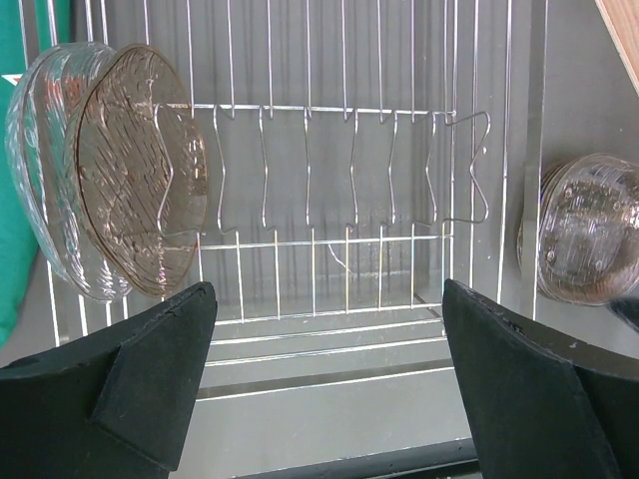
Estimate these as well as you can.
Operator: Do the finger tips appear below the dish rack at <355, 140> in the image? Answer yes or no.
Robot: Yes
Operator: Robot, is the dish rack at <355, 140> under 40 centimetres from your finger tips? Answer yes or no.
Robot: Yes
